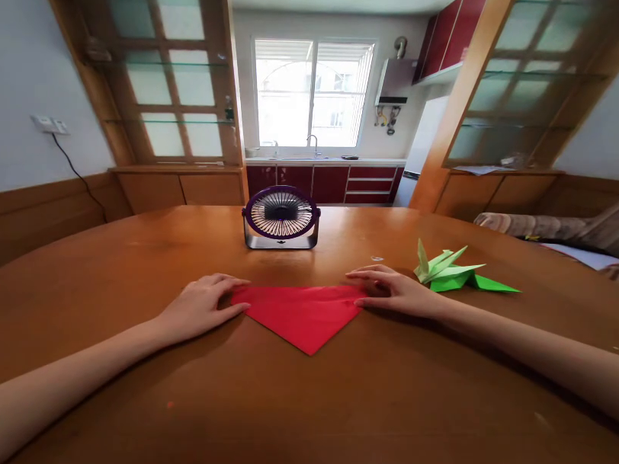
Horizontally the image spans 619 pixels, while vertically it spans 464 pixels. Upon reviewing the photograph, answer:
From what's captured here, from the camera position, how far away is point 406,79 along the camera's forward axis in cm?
319.5

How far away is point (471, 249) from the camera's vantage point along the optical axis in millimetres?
622

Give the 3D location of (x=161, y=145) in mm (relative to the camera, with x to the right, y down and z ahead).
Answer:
(-1106, -853, 1822)

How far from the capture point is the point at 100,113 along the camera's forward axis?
1.531 meters

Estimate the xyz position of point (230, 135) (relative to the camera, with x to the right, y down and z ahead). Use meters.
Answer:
(-0.542, -0.864, 1.709)

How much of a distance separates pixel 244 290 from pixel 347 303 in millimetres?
166

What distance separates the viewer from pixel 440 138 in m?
1.950

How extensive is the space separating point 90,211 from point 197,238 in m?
1.314

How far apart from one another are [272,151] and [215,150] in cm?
155.3

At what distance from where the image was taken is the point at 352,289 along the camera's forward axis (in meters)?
0.392

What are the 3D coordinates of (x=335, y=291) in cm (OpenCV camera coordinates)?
(4.1, 12.8, 38.3)

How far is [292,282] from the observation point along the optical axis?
44.0 cm

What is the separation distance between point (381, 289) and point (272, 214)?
0.293 metres

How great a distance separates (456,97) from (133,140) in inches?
89.53

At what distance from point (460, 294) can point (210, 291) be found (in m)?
0.389

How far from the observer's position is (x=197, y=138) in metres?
1.829

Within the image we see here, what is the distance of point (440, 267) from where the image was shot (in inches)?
16.45

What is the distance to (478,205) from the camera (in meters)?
2.046
